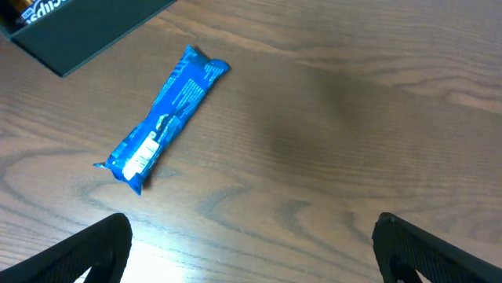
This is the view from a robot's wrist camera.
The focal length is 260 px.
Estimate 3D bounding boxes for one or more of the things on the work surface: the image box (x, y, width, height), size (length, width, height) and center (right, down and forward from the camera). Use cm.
1. blue snack bar: [94, 46, 136, 149]; [17.3, 4.8, 4.7]; [-9.4, -2.9, 29.2] cm

